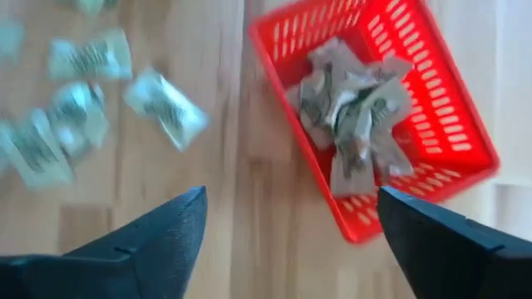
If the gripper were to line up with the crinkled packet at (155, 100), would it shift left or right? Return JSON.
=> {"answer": "left"}
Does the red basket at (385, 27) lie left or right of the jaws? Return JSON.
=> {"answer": "right"}
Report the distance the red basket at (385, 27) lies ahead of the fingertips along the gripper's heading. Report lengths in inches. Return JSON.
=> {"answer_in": 4.9}
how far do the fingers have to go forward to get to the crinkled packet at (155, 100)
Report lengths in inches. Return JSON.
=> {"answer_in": 4.4}
